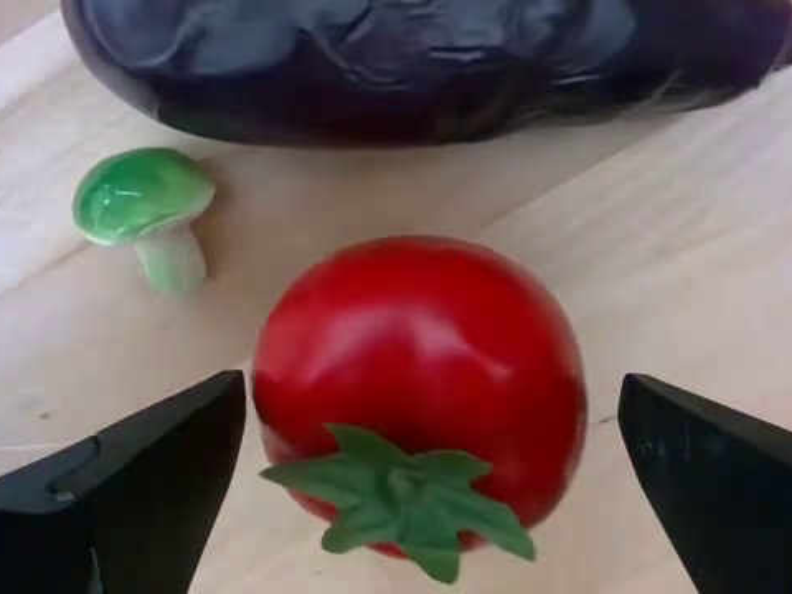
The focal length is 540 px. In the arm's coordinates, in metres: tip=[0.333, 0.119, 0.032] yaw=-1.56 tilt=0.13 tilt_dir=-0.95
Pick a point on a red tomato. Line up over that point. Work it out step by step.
Red tomato: pixel (410, 388)
Going straight down, the gripper lands at: (415, 395)
Error right in the picture ~ -0.003 m
Error up in the picture ~ 0.006 m
Picture right, in the arm's axes = (cos(yaw), sin(yaw)) = (cos(-1.56), sin(-1.56)) = (0.011, -1.000)
Picture up, in the arm's axes = (-sin(yaw), cos(yaw)) = (1.000, 0.011)
Move = error right * picture right + error up * picture up = -0.003 * (0.011, -1.000) + 0.006 * (1.000, 0.011) = (0.006, 0.003) m
Goal = tip + move = (0.333, 0.119) + (0.006, 0.003) = (0.339, 0.122) m
Distance to move = sqrt(0.006**2 + 0.003**2) = 0.007 m
Lined up to begin with (within 0.02 m)? 0.007 < 0.02, so yes
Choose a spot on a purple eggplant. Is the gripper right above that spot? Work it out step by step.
Purple eggplant: pixel (429, 66)
Going straight down, the gripper lands at: (415, 395)
Error right in the picture ~ 0.003 m
Error up in the picture ~ 0.063 m
Picture right, in the arm's axes = (cos(yaw), sin(yaw)) = (cos(-1.56), sin(-1.56)) = (0.011, -1.000)
Picture up, in the arm's axes = (-sin(yaw), cos(yaw)) = (1.000, 0.011)
Move = error right * picture right + error up * picture up = 0.003 * (0.011, -1.000) + 0.063 * (1.000, 0.011) = (0.063, -0.002) m
Goal = tip + move = (0.333, 0.119) + (0.063, -0.002) = (0.396, 0.117) m
Distance to move = sqrt(0.063**2 + (-0.002)**2) = 0.063 m
Lined up (within 0.02 m)? 0.063 >= 0.02, so no
